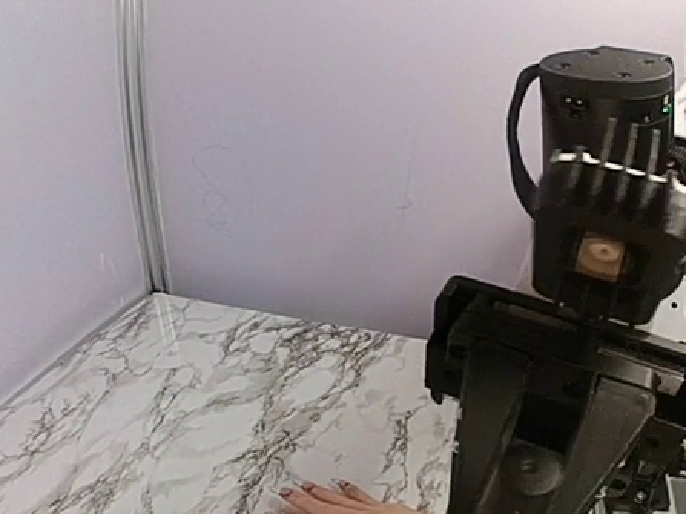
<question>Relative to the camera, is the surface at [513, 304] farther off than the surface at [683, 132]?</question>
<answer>no</answer>
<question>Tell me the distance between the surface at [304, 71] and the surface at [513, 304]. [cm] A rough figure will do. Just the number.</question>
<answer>60</answer>
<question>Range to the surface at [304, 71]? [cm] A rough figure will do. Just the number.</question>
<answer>69</answer>
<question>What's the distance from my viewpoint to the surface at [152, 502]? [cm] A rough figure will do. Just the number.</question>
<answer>45</answer>
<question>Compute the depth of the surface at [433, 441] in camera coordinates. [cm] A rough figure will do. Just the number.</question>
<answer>53</answer>
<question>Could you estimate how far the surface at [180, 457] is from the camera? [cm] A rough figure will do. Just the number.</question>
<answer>51</answer>
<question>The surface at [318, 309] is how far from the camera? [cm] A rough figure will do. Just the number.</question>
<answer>82</answer>
